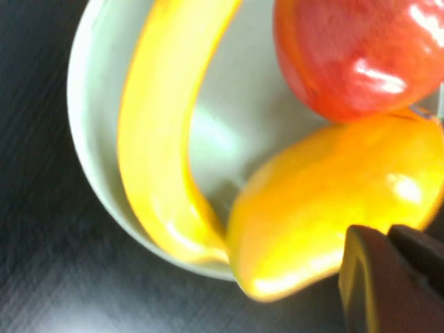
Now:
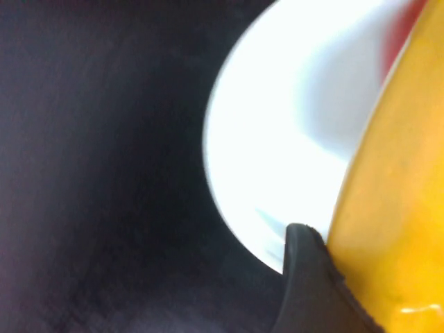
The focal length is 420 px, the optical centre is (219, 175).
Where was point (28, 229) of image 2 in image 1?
out of view
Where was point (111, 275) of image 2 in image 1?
out of view
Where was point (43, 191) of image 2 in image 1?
out of view
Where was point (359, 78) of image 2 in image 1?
[259, 32]
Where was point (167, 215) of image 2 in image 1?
[29, 176]
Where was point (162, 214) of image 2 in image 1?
[23, 174]
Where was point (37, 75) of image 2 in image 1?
out of view
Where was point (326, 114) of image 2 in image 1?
[221, 71]
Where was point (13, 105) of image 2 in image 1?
out of view
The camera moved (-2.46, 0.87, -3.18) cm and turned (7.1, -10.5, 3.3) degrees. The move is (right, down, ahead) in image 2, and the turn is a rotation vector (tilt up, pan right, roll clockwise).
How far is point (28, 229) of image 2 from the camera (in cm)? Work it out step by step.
Same point in image 1: out of view, so can't triangulate
Depth ≈ 29.8 cm
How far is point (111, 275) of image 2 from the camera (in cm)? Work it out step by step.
Same point in image 1: out of view, so can't triangulate
Depth ≈ 29.3 cm
